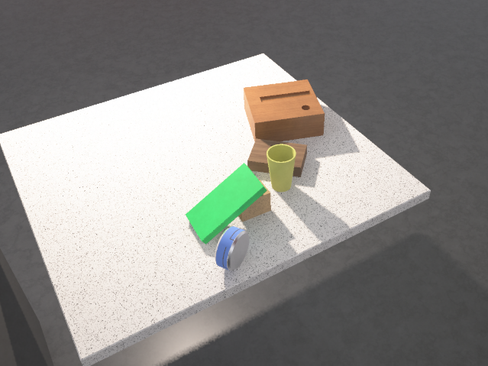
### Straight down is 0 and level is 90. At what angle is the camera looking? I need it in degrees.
48

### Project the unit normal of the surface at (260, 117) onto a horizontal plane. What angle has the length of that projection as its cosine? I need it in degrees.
90

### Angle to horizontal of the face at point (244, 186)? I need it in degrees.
30

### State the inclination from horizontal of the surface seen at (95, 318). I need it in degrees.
0

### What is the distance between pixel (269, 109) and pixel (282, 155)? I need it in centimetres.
19

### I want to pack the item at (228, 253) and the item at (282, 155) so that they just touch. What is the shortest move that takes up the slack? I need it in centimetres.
18

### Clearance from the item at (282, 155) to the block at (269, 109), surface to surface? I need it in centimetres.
14

